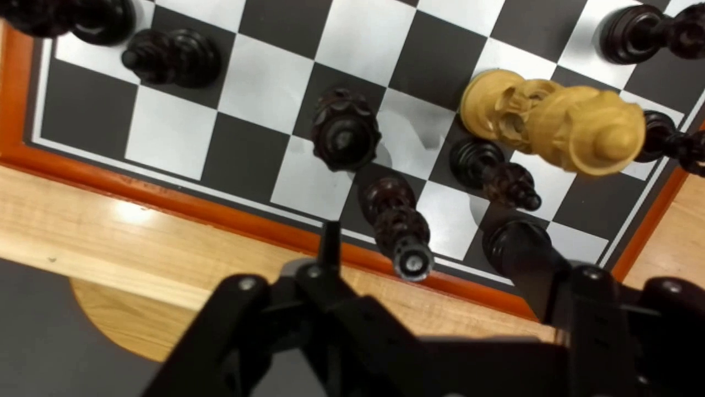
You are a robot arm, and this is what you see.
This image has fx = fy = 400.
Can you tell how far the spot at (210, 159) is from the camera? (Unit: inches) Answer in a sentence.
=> The camera sees the spot at (210, 159) at a depth of 8.5 inches.
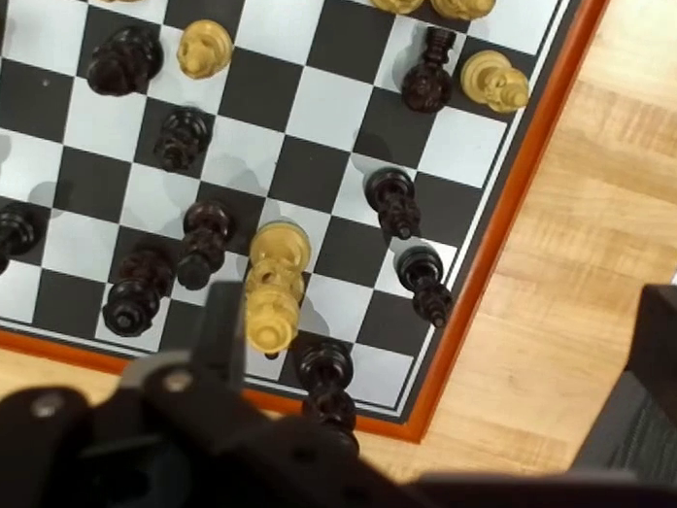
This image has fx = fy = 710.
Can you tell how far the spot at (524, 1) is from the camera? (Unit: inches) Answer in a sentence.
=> The camera sees the spot at (524, 1) at a depth of 14.7 inches.
